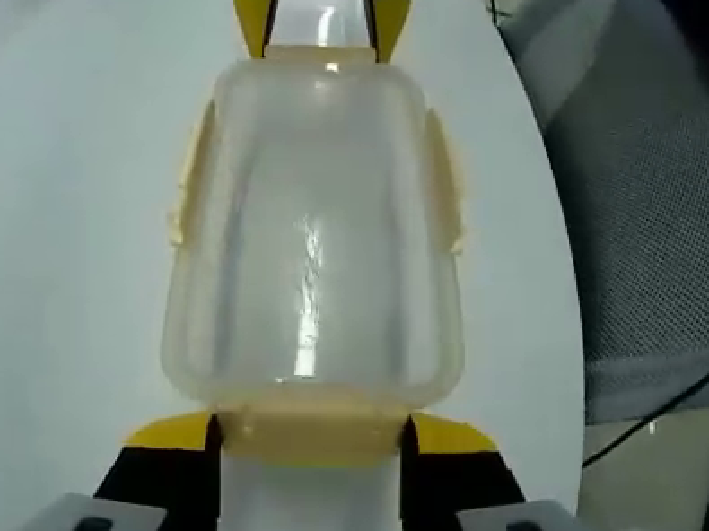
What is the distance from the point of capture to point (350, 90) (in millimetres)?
196

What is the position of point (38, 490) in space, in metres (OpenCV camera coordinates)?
(-0.205, 0.160, 0.154)

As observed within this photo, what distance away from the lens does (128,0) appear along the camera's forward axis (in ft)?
1.079

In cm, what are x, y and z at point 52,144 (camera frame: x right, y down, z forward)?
(-26.3, -10.4, 24.4)

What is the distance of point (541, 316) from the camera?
0.249 meters

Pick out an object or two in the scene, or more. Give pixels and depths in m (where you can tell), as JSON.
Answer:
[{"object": "white bench", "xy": [15, 246], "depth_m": 0.209}, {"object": "clear container", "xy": [311, 246]}]

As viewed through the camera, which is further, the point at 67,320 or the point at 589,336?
the point at 589,336

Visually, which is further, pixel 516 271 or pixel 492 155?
pixel 492 155

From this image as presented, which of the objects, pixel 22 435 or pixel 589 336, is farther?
pixel 589 336

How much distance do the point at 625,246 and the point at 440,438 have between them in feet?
0.857

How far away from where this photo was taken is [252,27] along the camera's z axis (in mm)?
164

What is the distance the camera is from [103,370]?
195 millimetres

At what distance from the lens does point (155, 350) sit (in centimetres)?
20.5

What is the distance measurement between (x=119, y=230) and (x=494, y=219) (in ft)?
0.894

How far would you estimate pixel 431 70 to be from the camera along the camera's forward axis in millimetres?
323

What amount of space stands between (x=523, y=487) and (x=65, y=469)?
300 millimetres

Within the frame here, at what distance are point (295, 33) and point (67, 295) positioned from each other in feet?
1.020

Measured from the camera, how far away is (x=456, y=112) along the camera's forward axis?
0.307 metres
